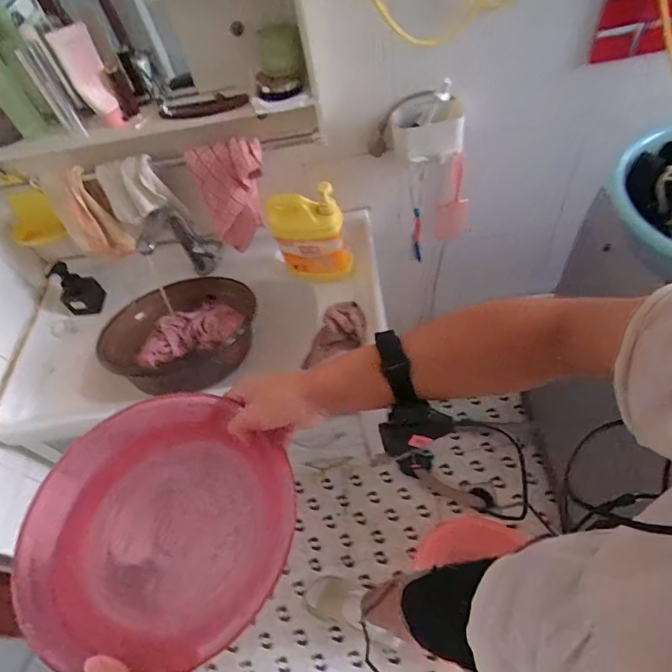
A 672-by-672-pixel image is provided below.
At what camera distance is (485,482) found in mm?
1355

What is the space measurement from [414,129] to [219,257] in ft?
1.552

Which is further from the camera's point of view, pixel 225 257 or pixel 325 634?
pixel 325 634

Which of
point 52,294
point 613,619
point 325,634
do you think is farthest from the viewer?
point 325,634

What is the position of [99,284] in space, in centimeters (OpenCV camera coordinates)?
(-54.0, -11.8, 102.4)

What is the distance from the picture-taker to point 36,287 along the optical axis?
1045 mm

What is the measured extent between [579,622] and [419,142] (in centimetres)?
75.0

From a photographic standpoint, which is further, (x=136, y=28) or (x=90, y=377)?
(x=136, y=28)

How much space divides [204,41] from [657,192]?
73.8 cm

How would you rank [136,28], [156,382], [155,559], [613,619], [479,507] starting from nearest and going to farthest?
[613,619] → [155,559] → [156,382] → [479,507] → [136,28]

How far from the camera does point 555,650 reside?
47.8 cm

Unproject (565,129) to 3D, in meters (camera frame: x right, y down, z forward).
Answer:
(0.467, -0.420, 0.910)

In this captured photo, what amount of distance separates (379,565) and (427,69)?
1228 millimetres

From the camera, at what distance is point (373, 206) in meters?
1.022

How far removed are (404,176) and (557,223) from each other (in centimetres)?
50.5

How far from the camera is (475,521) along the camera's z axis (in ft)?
3.947

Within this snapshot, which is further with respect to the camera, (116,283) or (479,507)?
(479,507)

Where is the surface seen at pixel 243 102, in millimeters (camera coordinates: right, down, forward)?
(-159, -403, 773)

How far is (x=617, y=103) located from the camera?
859mm

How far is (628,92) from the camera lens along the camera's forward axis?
0.840 meters

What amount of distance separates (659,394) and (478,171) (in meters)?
0.886

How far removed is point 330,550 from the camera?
4.307 feet

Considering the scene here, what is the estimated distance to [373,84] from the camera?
36.55 inches
